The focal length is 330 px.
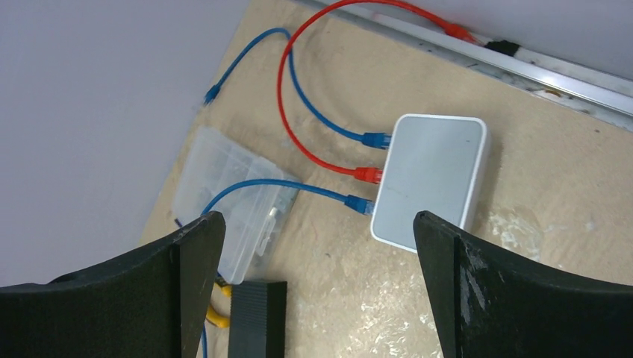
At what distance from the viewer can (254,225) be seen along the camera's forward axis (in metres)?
0.34

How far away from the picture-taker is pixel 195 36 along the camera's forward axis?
0.50 m

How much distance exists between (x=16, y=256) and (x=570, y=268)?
75.9 cm

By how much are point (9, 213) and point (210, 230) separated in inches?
22.86

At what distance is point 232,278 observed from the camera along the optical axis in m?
0.34

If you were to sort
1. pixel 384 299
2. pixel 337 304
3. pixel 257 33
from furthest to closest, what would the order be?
pixel 257 33 > pixel 337 304 > pixel 384 299

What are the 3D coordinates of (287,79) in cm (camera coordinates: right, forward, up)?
(-4.5, 41.5, 13.3)

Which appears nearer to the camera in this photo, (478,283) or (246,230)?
(478,283)

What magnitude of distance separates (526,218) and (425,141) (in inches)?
3.42

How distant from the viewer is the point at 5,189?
48.1 cm

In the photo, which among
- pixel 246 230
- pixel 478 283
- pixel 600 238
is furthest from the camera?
pixel 246 230

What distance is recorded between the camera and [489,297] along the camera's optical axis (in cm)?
8.0

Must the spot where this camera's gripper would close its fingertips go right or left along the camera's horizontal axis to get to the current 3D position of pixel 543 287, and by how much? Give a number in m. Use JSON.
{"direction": "right", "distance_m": 0.045}

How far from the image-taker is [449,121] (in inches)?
9.42

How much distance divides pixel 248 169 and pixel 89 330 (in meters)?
0.31

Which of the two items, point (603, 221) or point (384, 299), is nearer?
point (603, 221)

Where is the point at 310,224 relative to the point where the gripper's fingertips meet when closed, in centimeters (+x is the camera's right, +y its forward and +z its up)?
(-1.1, 19.6, -1.7)

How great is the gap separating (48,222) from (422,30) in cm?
64.1

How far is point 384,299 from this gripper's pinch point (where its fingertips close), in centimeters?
15.3

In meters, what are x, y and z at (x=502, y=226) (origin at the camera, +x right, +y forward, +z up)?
(0.125, 0.224, -0.030)

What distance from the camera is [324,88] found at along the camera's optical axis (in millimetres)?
368

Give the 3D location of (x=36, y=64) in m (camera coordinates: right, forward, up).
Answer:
(-0.376, 0.421, 0.156)

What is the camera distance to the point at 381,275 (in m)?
0.28

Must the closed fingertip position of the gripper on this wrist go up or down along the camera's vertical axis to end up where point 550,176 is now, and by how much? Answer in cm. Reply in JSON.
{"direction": "up", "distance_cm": 3.1}

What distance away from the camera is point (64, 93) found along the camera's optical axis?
0.45 m

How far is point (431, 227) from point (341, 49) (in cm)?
28.8

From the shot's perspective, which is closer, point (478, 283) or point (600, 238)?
point (478, 283)
